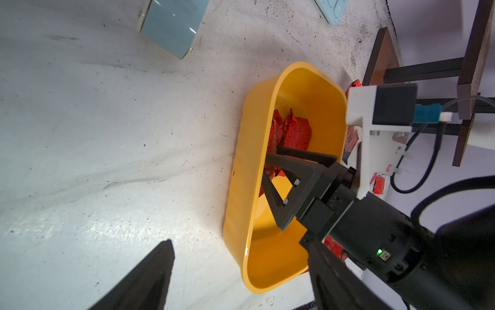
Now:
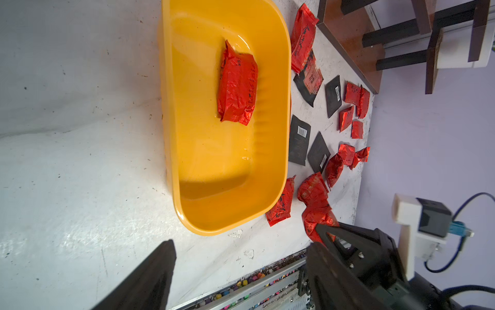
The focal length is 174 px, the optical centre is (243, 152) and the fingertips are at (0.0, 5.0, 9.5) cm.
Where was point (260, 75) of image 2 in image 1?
[311, 138]
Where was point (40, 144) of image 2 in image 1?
[142, 190]
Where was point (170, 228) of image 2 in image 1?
[215, 270]
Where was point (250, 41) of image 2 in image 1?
[308, 109]
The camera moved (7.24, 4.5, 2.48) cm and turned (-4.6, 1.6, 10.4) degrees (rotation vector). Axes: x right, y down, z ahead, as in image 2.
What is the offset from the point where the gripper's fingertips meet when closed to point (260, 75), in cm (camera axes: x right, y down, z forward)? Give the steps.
Same point in image 1: (311, 138)
Lens distortion: small
Without the rotation = (311, 138) rotated by (4.6, -1.6, -10.4) degrees = (301, 112)
Disparity in x = 301 - 260 = 41 px
Pixels from centre = 301 - 243 = 58 px
Depth = (focal length × move right - pixels from centre × move ahead) / disparity = (174 × 7.24 - 58 × 2.48) / 41 = (1259.76 - 143.84) / 41 = 1115.92 / 41 = 27.2 cm
Right of the camera ≈ 2.7 cm
Down from the camera ≈ -11.3 cm
From the fingertips = (right, down, depth) - fingertips = (2.7, -11.3, 27.2) - (0.0, 5.0, 9.5) = (2.7, -16.3, 17.7) cm
Between the fingers? no
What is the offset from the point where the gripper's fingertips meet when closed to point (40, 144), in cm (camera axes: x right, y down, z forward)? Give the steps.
Same point in image 1: (142, 190)
Lens distortion: small
Without the rotation = (142, 190) rotated by (4.6, -1.6, -10.4) degrees = (145, 194)
Disparity in x = 145 - 40 = 105 px
Pixels from centre = 145 - 243 = -98 px
Depth = (focal length × move right - pixels from centre × move ahead) / disparity = (174 × 7.24 - (-98) × 2.48) / 105 = (1259.76 - (-243.04)) / 105 = 1502.8 / 105 = 14.3 cm
Right of the camera = (x - centre x) × depth / focal length = (40 - 243) × 14.3 / 174 = -16.7 cm
Down from the camera = (y - centre y) × depth / focal length = (144 - 152) × 14.3 / 174 = -0.7 cm
From the fingertips = (right, down, depth) - fingertips = (-16.7, -0.7, 14.3) - (0.0, 5.0, 9.5) = (-16.7, -5.7, 4.8) cm
Between the fingers? no
